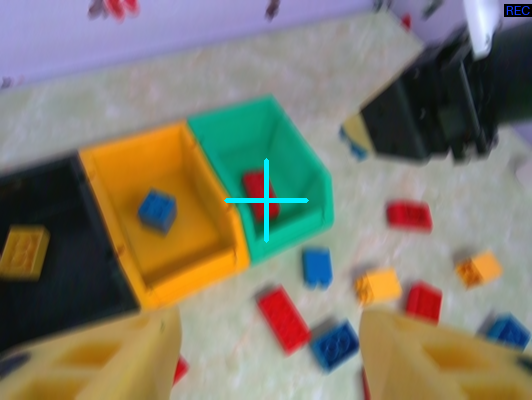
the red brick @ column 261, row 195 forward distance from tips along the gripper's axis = 30 cm.
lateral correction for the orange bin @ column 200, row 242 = Left.
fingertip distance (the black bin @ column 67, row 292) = 33 cm.
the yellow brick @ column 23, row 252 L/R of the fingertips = Left.
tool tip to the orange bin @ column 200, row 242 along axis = 25 cm.
